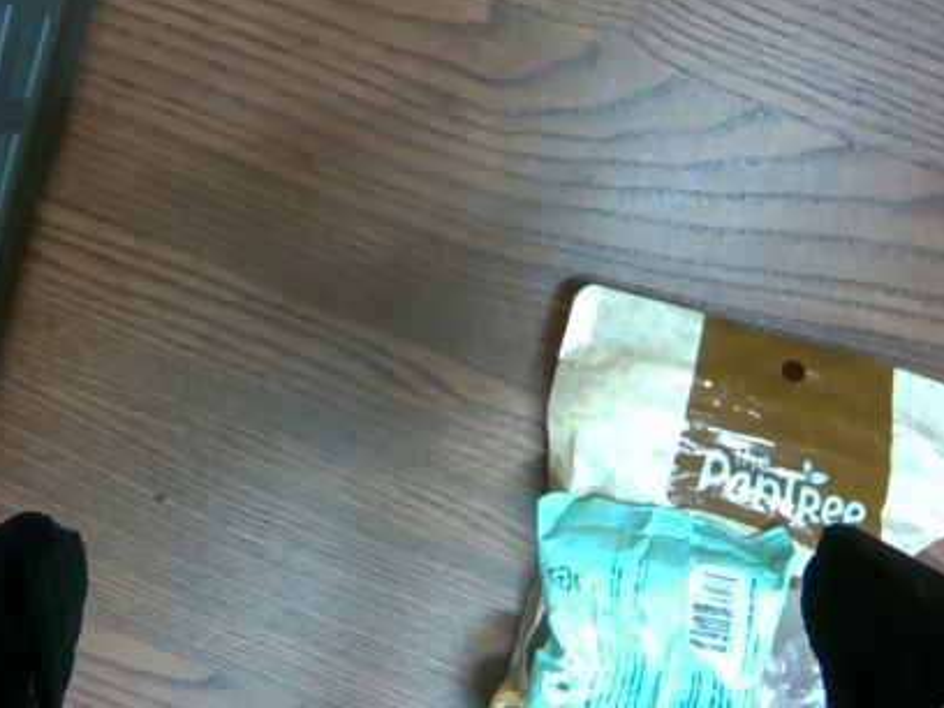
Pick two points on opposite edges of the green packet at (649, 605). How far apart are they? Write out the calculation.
True span ≈ 7.3 cm
Opposite edges: (544, 600), (780, 612)
Span in the image = √((780 - 544)² + (612 - 600)²) = 236 px
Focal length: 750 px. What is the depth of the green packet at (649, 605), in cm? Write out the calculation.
Distance from the camera = focal length × true span / span in the image = 750 × 7.3 / 236 = 23.2 cm
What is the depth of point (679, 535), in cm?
24.2
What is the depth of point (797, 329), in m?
0.268
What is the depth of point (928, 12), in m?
0.247
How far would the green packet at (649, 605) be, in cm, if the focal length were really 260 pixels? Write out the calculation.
Distance from the camera = focal length × true span / span in the image = 260 × 7.3 / 236 = 8.0 cm
